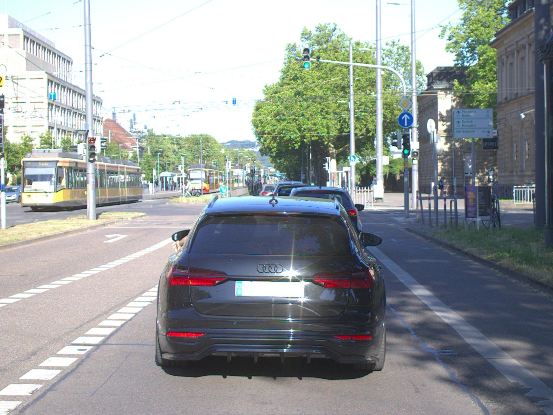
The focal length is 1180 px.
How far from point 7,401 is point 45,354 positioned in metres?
2.34

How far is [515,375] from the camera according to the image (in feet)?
32.2

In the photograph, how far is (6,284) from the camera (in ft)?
57.4

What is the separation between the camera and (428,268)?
21529mm

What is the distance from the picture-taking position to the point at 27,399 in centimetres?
843

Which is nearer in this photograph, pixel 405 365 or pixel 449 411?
pixel 449 411

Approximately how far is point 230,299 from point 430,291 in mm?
8933

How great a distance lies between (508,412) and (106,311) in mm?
7016

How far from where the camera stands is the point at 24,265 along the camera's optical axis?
69.3 feet

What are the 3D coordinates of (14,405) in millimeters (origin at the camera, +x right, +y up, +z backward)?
(-1826, -1369, -8273)

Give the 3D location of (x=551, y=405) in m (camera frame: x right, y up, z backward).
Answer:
(1.99, -1.42, -8.56)

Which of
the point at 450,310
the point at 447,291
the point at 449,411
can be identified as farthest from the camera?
the point at 447,291

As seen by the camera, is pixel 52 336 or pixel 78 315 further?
pixel 78 315

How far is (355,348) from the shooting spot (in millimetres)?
8716

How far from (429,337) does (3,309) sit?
5174mm

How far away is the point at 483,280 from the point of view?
19110 millimetres

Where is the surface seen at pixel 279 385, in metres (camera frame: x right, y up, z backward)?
(0.02, -1.37, -9.15)

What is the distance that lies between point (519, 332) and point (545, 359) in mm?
2000

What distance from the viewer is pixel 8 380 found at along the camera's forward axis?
9169mm

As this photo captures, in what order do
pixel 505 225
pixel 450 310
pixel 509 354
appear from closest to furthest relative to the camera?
pixel 509 354, pixel 450 310, pixel 505 225

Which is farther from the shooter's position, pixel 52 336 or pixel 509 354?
pixel 52 336

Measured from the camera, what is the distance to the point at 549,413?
27.0ft

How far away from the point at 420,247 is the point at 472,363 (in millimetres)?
17570
